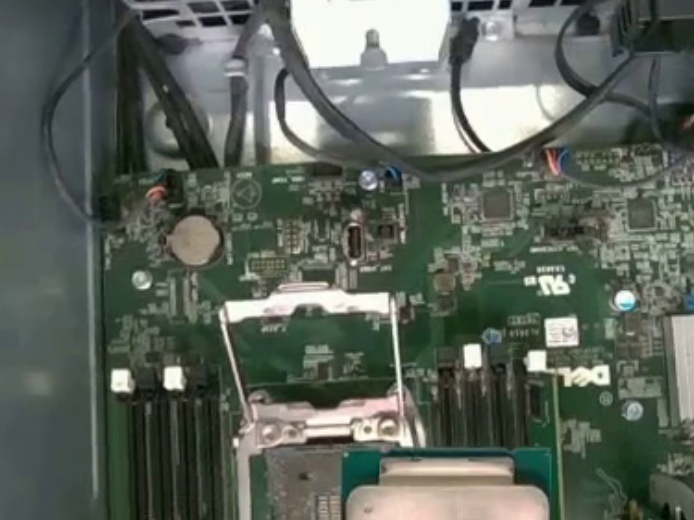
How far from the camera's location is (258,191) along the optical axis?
306mm

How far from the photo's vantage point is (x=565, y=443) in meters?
0.284

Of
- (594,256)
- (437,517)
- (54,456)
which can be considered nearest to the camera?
(437,517)

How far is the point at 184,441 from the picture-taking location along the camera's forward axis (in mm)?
295

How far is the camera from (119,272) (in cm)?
30.8

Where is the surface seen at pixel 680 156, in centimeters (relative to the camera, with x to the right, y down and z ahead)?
(13.5, -4.2, 28.8)

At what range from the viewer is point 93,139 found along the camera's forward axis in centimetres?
30.9

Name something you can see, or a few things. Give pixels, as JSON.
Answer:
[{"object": "raised cpu cover", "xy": [308, 302]}]

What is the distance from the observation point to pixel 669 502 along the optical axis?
24.0 centimetres

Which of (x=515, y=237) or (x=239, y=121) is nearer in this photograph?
(x=515, y=237)

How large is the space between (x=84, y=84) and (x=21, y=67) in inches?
1.81

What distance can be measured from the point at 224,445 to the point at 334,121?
13.7cm

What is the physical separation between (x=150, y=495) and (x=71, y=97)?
0.160m

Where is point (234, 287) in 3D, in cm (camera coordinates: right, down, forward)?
(-4.5, 1.1, 30.3)

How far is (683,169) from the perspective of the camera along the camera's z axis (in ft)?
0.952

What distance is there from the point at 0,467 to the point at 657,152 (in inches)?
10.38

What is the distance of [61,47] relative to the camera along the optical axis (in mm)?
291

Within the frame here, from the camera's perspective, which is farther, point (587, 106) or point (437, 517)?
point (587, 106)
